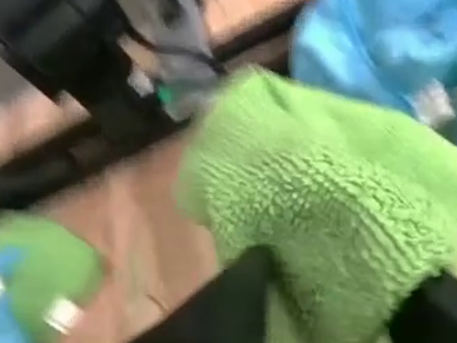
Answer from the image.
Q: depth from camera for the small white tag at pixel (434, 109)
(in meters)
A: 0.254 m
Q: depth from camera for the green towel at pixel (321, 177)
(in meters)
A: 0.093 m
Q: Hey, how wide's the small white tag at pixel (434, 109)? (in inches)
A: 0.8 in
